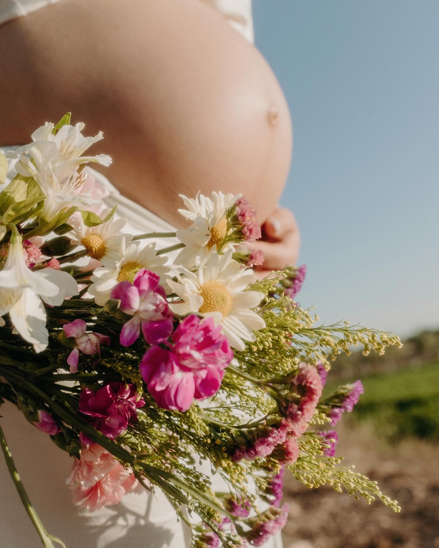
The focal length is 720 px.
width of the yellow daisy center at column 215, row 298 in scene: 1.9 centimeters
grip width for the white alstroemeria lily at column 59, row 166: 5.1 centimeters
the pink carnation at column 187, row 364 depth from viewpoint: 37.1 centimeters
